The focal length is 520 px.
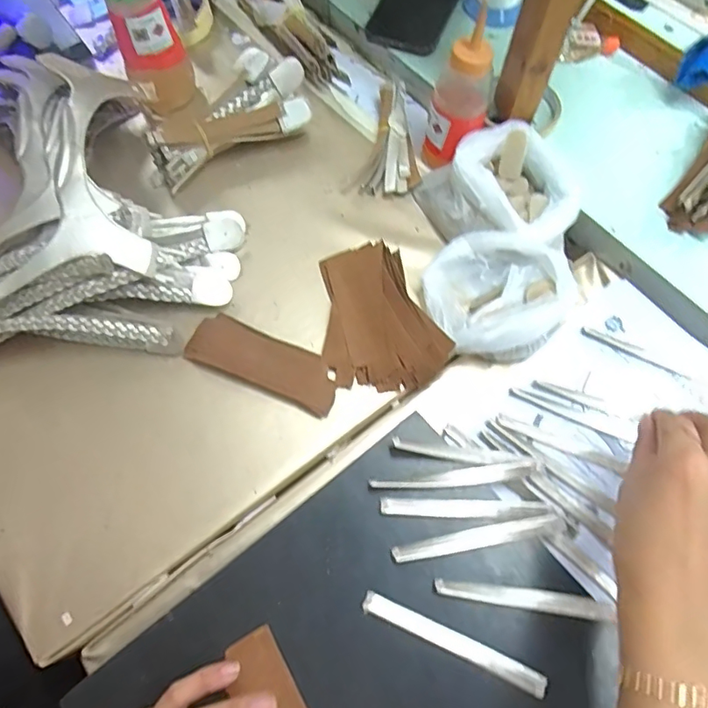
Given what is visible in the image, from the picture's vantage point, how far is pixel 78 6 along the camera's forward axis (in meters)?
0.623

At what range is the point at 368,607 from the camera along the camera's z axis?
1.140 ft

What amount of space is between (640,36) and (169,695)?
0.701 metres

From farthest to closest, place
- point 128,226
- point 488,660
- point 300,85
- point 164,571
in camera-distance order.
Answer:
point 300,85 > point 128,226 > point 164,571 > point 488,660

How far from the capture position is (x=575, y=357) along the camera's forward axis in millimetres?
443

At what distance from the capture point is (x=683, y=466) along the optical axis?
0.271 meters

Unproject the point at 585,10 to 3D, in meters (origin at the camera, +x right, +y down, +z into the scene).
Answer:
(0.247, -0.366, 0.557)

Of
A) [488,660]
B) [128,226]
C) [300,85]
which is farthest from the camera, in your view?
[300,85]

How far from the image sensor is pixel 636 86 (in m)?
0.535

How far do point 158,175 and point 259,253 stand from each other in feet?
0.451

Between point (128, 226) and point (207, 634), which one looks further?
point (128, 226)

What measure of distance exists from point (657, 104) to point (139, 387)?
56.4 cm

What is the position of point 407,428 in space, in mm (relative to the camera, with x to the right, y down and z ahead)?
(41, 57, 397)

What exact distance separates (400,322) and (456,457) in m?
0.115

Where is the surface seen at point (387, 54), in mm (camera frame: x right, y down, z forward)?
(36, -317, 553)

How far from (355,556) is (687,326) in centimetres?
34.4

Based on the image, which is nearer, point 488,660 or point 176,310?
point 488,660

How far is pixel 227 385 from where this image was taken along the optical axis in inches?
16.75

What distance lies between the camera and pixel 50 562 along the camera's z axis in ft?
1.242

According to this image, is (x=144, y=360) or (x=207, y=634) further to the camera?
(x=144, y=360)

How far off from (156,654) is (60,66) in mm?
484

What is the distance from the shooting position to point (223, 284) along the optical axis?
46.3 centimetres

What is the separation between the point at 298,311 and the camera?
457 millimetres
